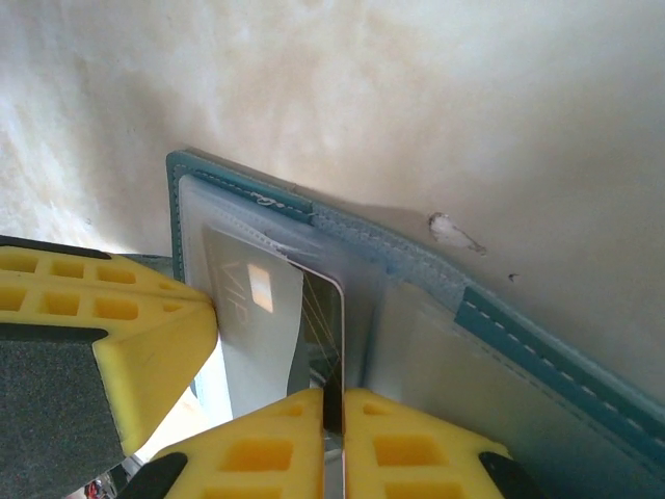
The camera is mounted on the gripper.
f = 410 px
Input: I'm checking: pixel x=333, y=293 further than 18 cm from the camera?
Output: no
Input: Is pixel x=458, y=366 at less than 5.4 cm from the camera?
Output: no
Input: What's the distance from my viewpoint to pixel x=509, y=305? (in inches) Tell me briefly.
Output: Seen from the camera, pixel x=509, y=305 lies at a depth of 3.0 in.
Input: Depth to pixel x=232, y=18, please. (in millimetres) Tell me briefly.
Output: The depth of pixel x=232, y=18 is 95 mm.
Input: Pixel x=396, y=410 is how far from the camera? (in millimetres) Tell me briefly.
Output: Relative to the camera, pixel x=396, y=410 sits at a depth of 78 mm.
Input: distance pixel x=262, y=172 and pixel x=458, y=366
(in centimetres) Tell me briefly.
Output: The direct distance between pixel x=262, y=172 and pixel x=458, y=366 works out to 6.6 cm.
